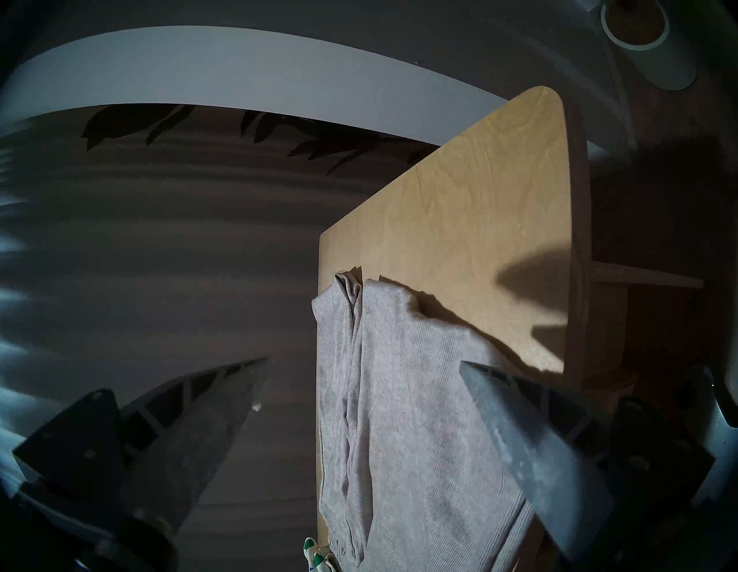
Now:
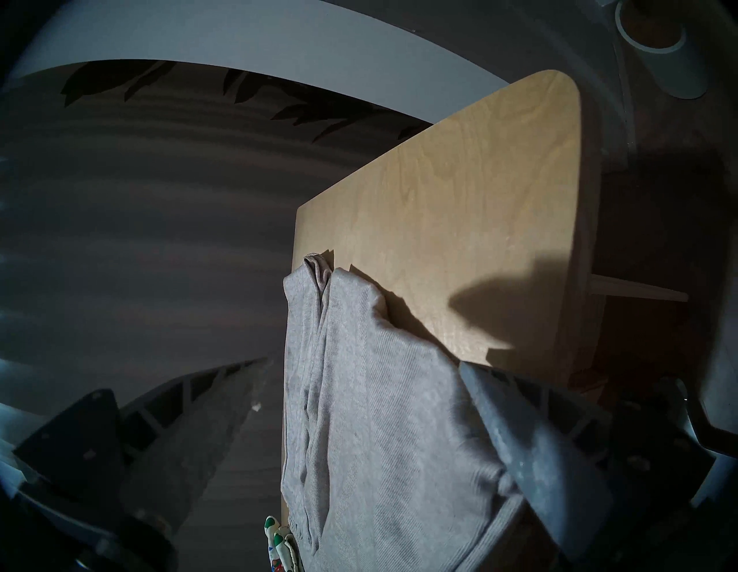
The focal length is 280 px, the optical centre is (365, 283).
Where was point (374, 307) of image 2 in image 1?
[407, 304]
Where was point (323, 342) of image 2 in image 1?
[359, 349]
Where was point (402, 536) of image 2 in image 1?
[453, 514]
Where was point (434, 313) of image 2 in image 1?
[463, 299]
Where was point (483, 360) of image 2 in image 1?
[513, 334]
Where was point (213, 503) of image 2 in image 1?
[247, 534]
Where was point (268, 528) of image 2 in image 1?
[307, 550]
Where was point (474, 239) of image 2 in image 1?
[492, 231]
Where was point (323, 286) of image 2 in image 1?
[354, 299]
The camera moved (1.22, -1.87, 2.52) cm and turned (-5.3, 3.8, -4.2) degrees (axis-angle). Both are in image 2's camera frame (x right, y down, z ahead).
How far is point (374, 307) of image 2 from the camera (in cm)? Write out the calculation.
Match in image 1: (407, 304)
Lens distortion: small
Without the rotation = (407, 304) rotated by (5.3, -3.8, 4.2) degrees = (387, 280)
Shift in y = 280 - 307 = -27 px
Pixels from centre = 280 - 283 = -3 px
Depth = (focal length · move down - pixels from centre · move ahead) / shift = (280 · (-1.87) - (-3) · 2.52) / (-27) = (-523.6 - (-7.56)) / (-27) = -516.04 / (-27) = 19.1 cm
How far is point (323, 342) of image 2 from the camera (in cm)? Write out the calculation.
Match in image 1: (359, 349)
Lens distortion: small
Without the rotation = (359, 349) rotated by (5.3, -3.8, 4.2) degrees = (337, 321)
Shift in y = 321 - 342 = -21 px
Pixels from centre = 321 - 283 = 38 px
Depth = (focal length · move down - pixels from centre · move ahead) / shift = (280 · (-1.87) - 38 · 2.52) / (-21) = (-523.6 - 95.76) / (-21) = -619.36 / (-21) = 29.5 cm
